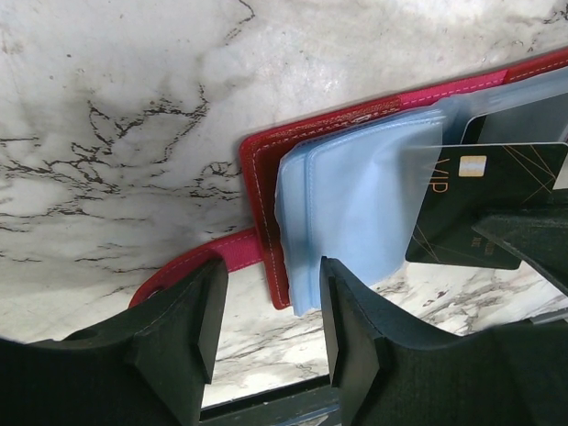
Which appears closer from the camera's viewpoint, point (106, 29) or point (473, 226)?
point (106, 29)

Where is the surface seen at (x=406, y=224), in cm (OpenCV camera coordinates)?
(5.6, 0.5, 16.3)

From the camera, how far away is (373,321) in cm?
8.1

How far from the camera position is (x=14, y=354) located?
0.132 ft

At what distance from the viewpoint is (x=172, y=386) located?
8.4 cm

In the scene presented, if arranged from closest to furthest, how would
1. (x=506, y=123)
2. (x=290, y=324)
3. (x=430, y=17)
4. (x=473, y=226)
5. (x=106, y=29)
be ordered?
1. (x=106, y=29)
2. (x=430, y=17)
3. (x=506, y=123)
4. (x=473, y=226)
5. (x=290, y=324)

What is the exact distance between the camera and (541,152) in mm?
129

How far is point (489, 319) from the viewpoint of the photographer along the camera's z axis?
35.9cm

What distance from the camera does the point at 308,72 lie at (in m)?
0.11

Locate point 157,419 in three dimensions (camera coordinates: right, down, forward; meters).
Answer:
(-0.027, 0.044, 0.075)

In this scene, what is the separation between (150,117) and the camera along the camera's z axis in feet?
0.33

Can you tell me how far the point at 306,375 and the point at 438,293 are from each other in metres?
0.12

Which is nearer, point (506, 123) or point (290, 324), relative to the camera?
point (506, 123)

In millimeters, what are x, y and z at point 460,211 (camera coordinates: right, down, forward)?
(77, -1, 155)

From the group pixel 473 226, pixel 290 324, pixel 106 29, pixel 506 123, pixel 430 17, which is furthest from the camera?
pixel 290 324

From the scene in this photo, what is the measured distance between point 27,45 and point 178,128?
0.04m

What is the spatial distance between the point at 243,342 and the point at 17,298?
0.380 feet

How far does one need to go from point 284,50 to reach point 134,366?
0.09 m

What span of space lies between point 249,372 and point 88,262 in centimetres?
14.9

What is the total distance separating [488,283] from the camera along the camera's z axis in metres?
0.29

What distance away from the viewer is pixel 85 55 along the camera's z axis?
8.4 cm

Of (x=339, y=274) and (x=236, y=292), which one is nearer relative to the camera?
(x=339, y=274)

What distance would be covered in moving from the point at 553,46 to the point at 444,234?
0.277 feet
